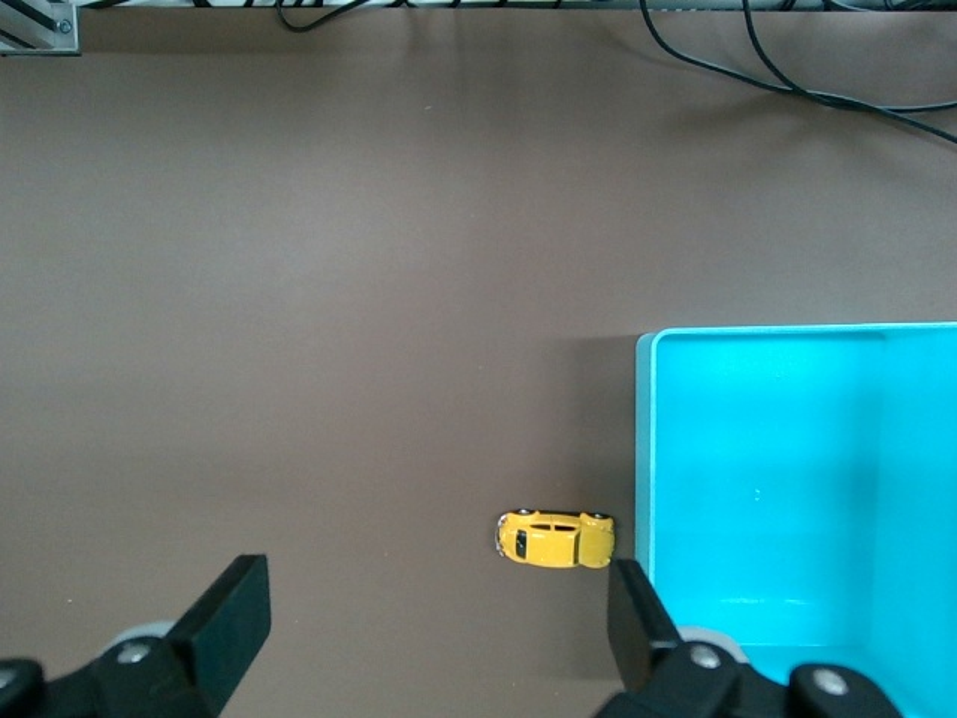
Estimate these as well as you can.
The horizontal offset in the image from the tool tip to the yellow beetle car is 7.8 cm right.
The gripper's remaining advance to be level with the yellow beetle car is 33.5 cm.
